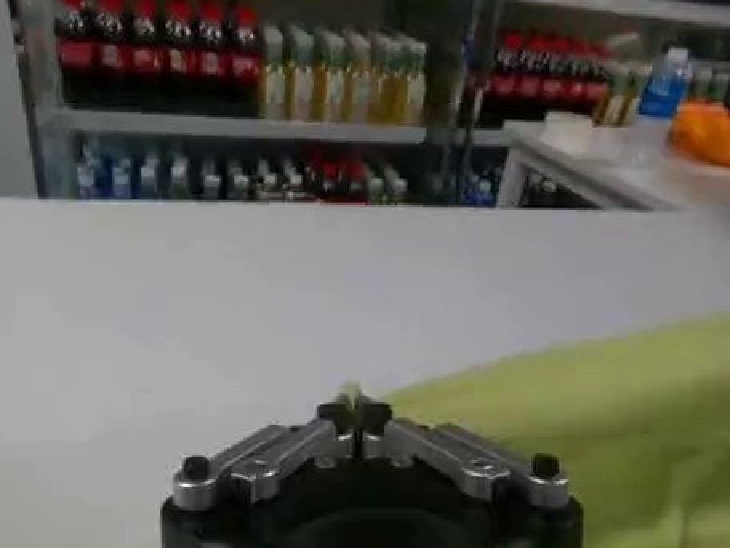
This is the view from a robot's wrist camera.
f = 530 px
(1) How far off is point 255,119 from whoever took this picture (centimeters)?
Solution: 124.6 cm
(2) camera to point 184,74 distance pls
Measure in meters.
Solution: 1.175 m
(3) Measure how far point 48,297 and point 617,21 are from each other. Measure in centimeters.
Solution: 194.1 cm
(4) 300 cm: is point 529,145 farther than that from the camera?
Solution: No
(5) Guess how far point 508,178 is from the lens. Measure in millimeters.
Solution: 1348 mm
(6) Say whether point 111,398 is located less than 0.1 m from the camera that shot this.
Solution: No
